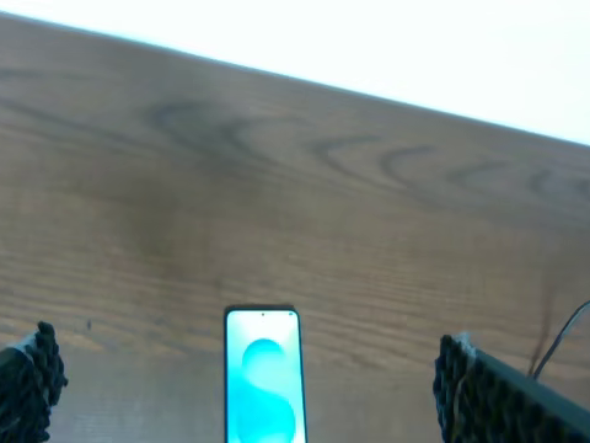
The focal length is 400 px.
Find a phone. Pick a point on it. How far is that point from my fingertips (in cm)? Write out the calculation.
Where the fingertips would meet: at (248, 363), depth: about 9.5 cm
Phone: at (264, 368), depth: about 37.3 cm
Forward = object depth - fingertip depth = 37.3 - 9.5 = 27.8 cm
Right of the fingertips: about 1.2 cm
Down from the fingertips: about 10.3 cm
Distance = sqrt(forward^2 + right^2 + down^2) = sqrt(27.8^2 + 1.2^2 + 10.3^2) = 29.7 cm
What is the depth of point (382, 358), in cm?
41.5
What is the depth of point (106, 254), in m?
0.382
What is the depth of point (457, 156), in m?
0.542
